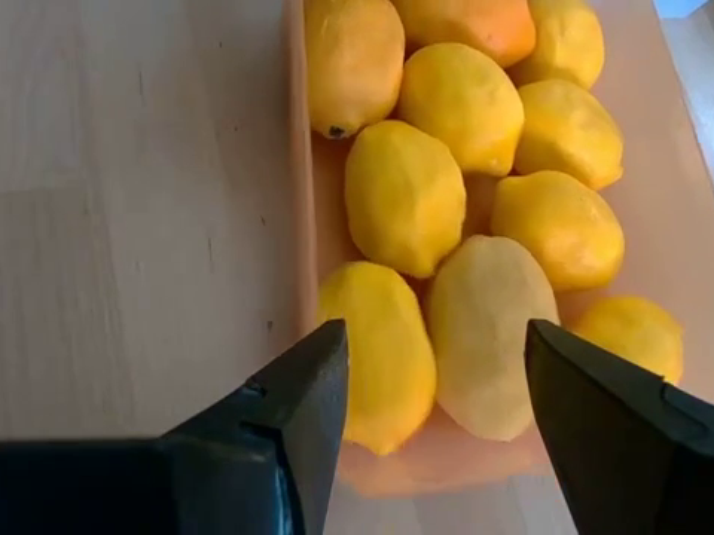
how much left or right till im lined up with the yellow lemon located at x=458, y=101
2.0 cm to the right
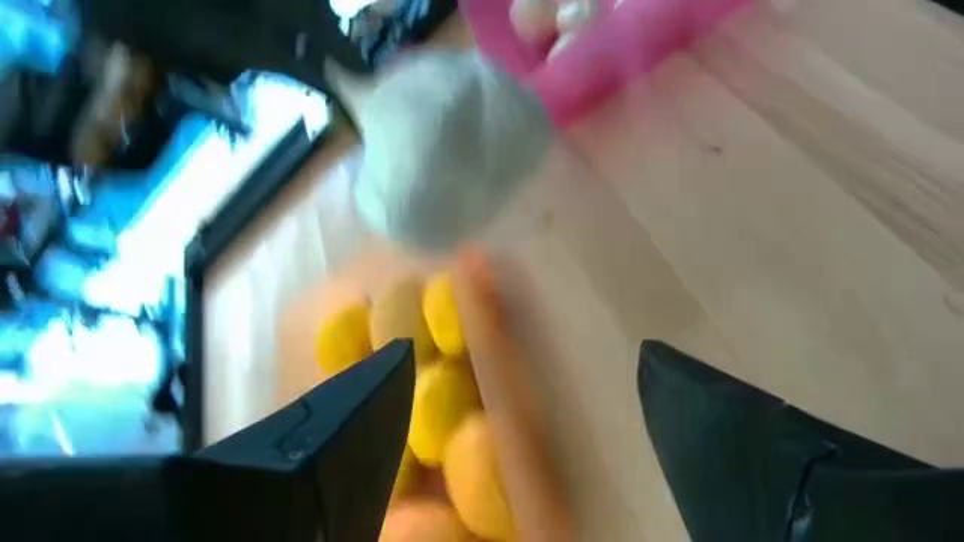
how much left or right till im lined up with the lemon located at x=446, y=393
3.6 cm to the left
